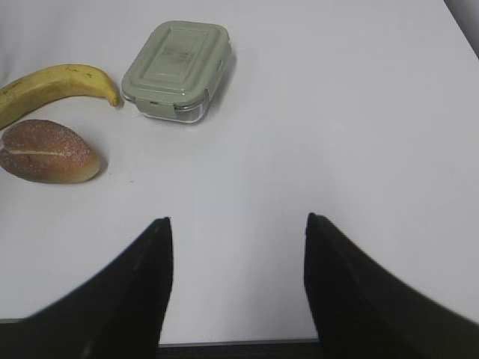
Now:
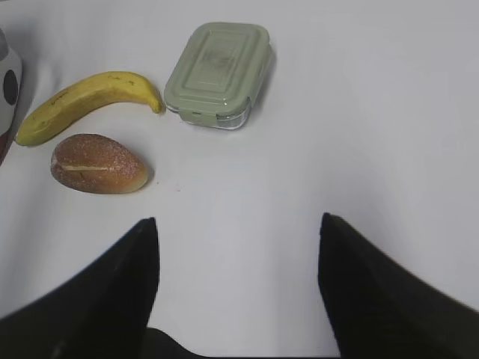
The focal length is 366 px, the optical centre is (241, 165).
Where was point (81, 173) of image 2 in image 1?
[28, 156]
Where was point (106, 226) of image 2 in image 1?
[53, 216]
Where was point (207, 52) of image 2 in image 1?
[167, 47]
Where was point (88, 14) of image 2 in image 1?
[50, 13]
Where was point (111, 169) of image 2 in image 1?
[61, 154]
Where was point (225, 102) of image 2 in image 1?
[183, 93]
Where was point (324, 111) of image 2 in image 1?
[280, 108]
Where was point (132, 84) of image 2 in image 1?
[90, 76]
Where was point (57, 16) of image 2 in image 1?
[17, 14]
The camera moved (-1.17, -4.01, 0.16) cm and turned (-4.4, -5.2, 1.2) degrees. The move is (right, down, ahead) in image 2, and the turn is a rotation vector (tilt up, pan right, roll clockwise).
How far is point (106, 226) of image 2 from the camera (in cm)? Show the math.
Same point in image 1: (53, 216)
Lens distortion: small
Corrected for the turn = (53, 216) rotated by (4.4, 5.2, -1.2) degrees = (95, 189)
Parallax in y = 189 - 226 = -37 px
Pixels from centre = 189 - 165 = 24 px
Depth = (focal length * move down - pixels from centre * move ahead) / parallax = (366 * (-4.01) - 24 * 0.16) / (-37) = (-1467.66 - 3.84) / (-37) = -1471.5 / (-37) = 39.8 cm
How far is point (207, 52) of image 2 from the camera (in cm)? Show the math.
Same point in image 1: (167, 47)
Lens distortion: small
Corrected for the turn = (167, 47) rotated by (4.4, 5.2, -1.2) degrees = (197, 18)
Parallax in y = 18 - 52 = -34 px
Pixels from centre = 18 - 165 = -147 px
Depth = (focal length * move down - pixels from centre * move ahead) / parallax = (366 * (-4.01) - (-147) * 0.16) / (-34) = (-1467.66 - (-23.52)) / (-34) = -1444.14 / (-34) = 42.5 cm
